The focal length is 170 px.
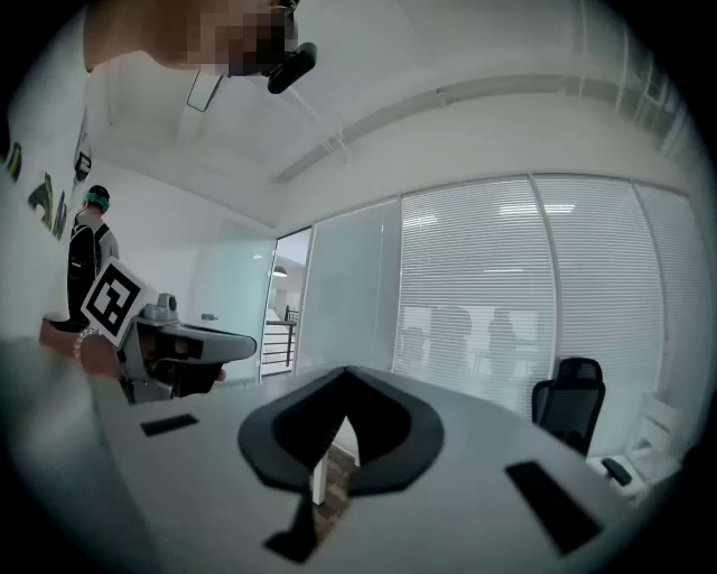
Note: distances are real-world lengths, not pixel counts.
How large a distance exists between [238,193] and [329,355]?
2668mm

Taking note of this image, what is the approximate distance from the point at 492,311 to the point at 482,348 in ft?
0.814

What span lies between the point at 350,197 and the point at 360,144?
0.924 m

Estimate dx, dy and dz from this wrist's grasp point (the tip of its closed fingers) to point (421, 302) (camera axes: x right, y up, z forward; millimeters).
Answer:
(493, -76, 1091)

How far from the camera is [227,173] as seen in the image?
1.955m

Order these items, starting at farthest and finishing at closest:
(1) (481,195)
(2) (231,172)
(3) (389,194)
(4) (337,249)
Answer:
(2) (231,172) > (4) (337,249) > (3) (389,194) > (1) (481,195)

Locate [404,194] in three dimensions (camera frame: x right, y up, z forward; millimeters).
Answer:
(452, 830, 1422)

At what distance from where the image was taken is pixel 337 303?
5.347ft

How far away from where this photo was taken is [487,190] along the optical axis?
3.360 feet

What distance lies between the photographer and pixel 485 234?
1.009m

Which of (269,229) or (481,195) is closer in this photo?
(481,195)

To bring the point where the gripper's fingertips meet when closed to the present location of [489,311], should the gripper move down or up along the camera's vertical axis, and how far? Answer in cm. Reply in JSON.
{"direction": "down", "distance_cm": 11.9}

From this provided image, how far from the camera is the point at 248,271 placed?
2256 mm

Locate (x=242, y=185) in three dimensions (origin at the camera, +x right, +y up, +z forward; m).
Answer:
(-1.787, 1.564, 2.157)

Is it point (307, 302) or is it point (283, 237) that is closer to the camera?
point (307, 302)

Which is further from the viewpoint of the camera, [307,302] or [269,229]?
[269,229]

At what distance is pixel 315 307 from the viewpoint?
1793 mm

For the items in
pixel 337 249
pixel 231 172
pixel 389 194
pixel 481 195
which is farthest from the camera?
pixel 231 172

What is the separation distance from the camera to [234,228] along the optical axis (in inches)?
82.07

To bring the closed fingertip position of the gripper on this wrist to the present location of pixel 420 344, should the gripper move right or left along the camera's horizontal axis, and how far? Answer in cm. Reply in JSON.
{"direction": "right", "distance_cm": 47.4}

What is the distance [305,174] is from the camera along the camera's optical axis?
8.146 ft

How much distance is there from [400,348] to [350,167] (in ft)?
6.949

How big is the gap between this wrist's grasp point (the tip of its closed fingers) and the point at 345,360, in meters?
1.495

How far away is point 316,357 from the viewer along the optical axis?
165.7 cm

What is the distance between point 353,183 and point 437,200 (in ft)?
3.326

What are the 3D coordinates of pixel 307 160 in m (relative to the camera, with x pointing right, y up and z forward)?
(-0.782, 2.004, 2.334)

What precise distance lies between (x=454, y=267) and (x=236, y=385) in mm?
3090
